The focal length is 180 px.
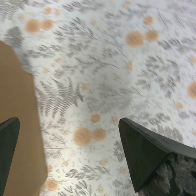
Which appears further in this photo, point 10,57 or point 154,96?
point 154,96

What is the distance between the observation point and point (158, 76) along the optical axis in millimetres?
435

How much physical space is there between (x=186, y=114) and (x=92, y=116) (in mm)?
209

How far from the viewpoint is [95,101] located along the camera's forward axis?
433 mm

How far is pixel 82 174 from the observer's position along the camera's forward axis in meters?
0.421

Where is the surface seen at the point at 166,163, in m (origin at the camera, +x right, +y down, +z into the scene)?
(0.030, 0.029, 0.083)

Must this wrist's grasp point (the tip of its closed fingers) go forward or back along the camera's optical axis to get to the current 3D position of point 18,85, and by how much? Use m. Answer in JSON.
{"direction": "forward", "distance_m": 0.198}

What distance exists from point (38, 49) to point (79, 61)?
0.114m

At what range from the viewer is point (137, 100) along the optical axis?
1.415 feet

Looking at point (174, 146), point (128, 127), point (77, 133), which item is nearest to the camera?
point (174, 146)

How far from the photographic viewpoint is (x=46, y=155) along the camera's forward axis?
16.72 inches

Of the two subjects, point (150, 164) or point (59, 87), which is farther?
point (59, 87)

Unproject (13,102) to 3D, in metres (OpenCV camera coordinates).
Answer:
(-0.160, 0.009, 0.315)

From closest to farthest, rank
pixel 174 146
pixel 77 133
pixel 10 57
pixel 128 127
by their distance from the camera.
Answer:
1. pixel 174 146
2. pixel 128 127
3. pixel 10 57
4. pixel 77 133

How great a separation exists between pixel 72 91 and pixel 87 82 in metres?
0.043

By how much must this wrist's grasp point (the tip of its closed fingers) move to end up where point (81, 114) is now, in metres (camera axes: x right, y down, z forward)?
(-0.016, 0.019, 0.284)

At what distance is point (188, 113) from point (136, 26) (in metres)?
0.234

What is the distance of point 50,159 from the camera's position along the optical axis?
424mm

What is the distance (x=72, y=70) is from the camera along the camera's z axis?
438 millimetres

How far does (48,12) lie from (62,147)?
34.9 cm

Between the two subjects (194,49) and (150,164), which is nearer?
(150,164)

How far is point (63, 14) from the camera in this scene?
1.472 ft

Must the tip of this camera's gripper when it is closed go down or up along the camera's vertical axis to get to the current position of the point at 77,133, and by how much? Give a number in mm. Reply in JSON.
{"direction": "down", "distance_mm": 68}

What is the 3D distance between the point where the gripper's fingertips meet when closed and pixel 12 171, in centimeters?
21.0

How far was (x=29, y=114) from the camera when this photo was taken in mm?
374

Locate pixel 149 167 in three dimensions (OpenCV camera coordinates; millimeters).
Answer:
(27, 38, 100)

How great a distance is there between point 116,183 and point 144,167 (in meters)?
0.352
